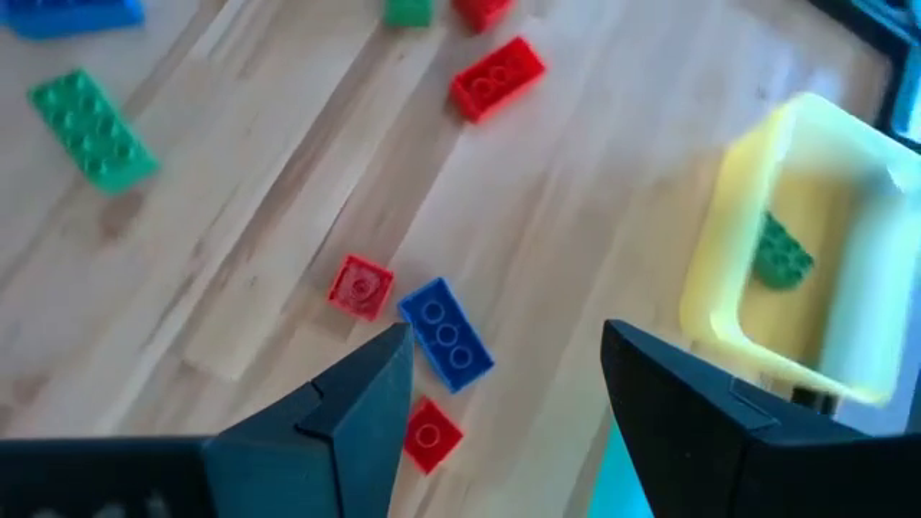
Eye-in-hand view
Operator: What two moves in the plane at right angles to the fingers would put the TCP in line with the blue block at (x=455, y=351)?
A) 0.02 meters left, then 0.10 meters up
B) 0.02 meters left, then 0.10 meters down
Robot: B)
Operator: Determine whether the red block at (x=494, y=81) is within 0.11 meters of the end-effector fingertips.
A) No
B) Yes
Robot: A)
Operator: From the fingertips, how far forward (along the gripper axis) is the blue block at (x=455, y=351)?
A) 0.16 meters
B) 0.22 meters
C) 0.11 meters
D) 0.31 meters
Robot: A)
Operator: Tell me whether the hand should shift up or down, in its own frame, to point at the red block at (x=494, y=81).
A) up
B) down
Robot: A)
